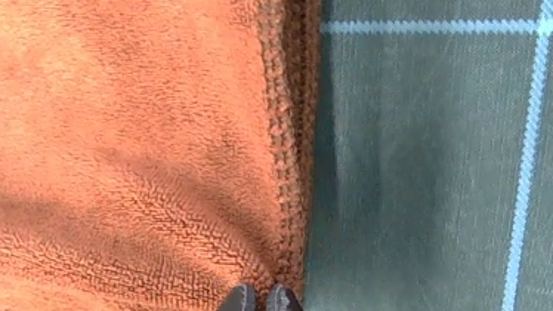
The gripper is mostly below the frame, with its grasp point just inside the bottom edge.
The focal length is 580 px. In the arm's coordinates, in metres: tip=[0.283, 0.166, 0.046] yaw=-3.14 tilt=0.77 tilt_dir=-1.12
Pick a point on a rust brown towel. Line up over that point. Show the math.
Rust brown towel: at (56, 77)
Going straight down, the gripper lands at: (260, 306)
Offset right in the picture ~ -0.079 m
Offset up in the picture ~ 0.060 m
Picture right, in the arm's axes = (cos(yaw), sin(yaw)) = (cos(-3.14), sin(-3.14)) = (-1.000, -0.002)
Picture up, in the arm's axes = (-sin(yaw), cos(yaw)) = (0.002, -1.000)
Move = offset right * picture right + offset up * picture up = -0.079 * (-1.000, -0.002) + 0.060 * (0.002, -1.000) = (0.079, -0.060) m
New position = tip + move = (0.283, 0.166) + (0.079, -0.060) = (0.362, 0.106) m
Distance to move = sqrt(0.079**2 + (-0.060)**2) = 0.099 m
Lined up before moving (within 0.02 m)? 0.099 >= 0.02, so no
